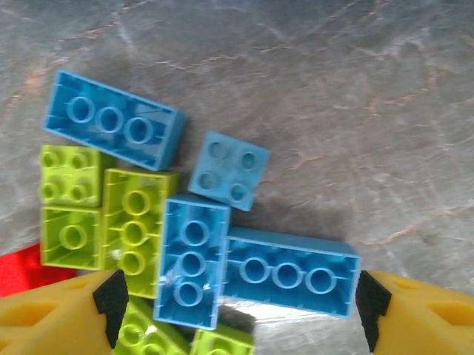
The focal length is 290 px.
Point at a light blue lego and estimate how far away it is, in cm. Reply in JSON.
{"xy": [309, 274], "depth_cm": 13.8}
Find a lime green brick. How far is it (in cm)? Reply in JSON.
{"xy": [71, 169], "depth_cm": 14.9}
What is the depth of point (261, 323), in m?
0.166
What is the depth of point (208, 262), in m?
0.144
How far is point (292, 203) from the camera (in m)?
0.158
